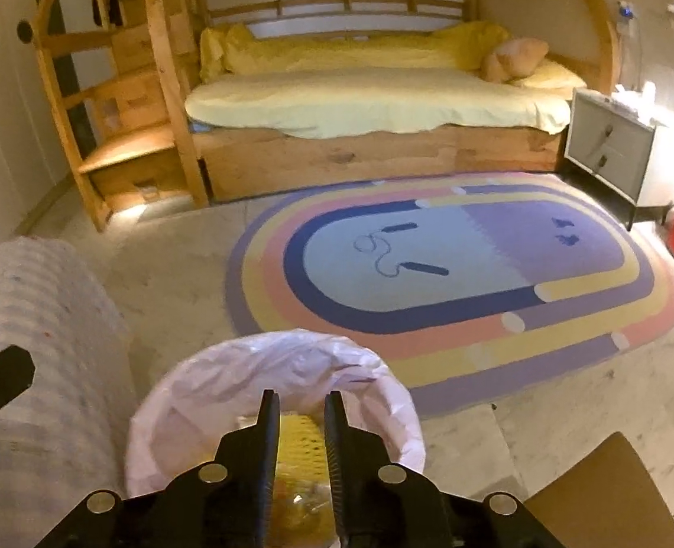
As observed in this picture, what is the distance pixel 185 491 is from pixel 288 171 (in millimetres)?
1247

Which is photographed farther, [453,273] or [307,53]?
[307,53]

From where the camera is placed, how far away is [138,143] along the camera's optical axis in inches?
46.28

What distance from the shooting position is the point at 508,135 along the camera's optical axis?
4.173ft

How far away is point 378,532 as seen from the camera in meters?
0.061

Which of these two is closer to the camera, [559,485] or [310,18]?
[559,485]

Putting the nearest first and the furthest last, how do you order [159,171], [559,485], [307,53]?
[559,485] → [159,171] → [307,53]

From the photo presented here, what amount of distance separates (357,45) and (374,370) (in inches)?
87.67

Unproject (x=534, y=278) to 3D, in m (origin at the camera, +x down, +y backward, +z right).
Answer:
(-0.001, -0.865, 0.524)

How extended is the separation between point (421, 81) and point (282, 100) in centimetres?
65.5

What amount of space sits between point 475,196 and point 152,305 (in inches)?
42.85

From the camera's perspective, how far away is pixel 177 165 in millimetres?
1272

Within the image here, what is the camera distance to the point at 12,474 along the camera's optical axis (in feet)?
0.428

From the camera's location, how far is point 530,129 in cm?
126.4

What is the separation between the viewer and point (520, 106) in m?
1.204

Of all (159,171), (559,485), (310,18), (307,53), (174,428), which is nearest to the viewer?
(559,485)

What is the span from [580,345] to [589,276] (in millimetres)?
290

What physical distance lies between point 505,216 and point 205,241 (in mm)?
966

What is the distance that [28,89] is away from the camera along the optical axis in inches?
51.65

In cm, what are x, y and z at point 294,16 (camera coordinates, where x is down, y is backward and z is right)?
(-174.2, -199.9, -23.1)

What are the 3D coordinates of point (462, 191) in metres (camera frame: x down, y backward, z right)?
(-0.300, -1.234, 0.449)

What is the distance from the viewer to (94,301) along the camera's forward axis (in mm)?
466

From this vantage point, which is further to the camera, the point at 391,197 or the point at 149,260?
the point at 391,197
